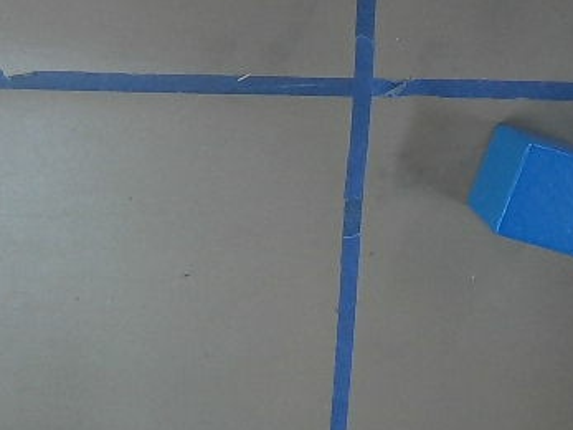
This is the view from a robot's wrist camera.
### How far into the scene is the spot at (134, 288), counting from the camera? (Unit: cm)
Measured from the camera, the spot at (134, 288) is 43.8 cm away.

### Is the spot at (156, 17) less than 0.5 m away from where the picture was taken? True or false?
true

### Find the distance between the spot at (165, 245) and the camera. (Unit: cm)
The spot at (165, 245) appears at a camera distance of 43.1 cm.

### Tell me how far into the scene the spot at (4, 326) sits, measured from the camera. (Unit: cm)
The spot at (4, 326) is at a depth of 44.0 cm.

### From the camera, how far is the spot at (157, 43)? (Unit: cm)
In this image, the depth of the spot at (157, 43) is roughly 39.8 cm.

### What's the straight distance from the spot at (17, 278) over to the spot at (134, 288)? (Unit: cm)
The distance from the spot at (17, 278) to the spot at (134, 288) is 6.6 cm.

